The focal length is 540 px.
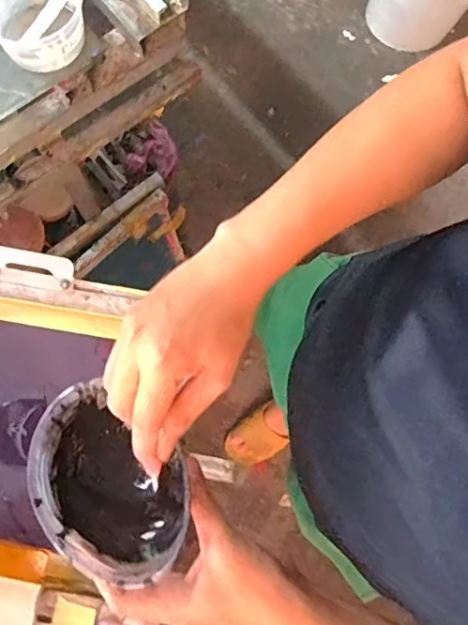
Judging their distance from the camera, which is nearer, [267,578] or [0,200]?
[267,578]

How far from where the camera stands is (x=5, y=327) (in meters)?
0.725

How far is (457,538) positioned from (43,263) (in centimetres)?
53.9

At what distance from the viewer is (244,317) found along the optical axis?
367 mm

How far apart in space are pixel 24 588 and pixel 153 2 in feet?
2.367

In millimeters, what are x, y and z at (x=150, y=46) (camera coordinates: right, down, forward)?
(-118, -376, 684)

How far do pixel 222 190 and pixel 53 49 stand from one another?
0.870 m

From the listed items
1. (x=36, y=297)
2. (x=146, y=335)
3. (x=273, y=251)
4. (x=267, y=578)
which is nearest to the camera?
(x=146, y=335)

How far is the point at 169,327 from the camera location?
348 mm

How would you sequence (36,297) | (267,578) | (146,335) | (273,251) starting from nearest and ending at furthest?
(146,335), (273,251), (267,578), (36,297)

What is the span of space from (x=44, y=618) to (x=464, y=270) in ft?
2.084

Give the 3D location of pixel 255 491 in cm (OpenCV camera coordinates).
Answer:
(3.3, 36.9, 133.6)

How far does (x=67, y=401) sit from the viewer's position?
1.469 ft

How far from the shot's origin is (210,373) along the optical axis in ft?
1.182

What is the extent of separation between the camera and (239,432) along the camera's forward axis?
1391 millimetres

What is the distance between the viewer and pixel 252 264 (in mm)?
374

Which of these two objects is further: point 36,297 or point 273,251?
point 36,297

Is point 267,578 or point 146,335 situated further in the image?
point 267,578

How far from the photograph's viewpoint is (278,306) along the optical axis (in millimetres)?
723

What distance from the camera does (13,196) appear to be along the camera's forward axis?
72.3 cm

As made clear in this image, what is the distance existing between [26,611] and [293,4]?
1.618m

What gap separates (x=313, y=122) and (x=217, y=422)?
2.820ft

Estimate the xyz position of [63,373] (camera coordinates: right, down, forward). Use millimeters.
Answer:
(-232, 73, 732)
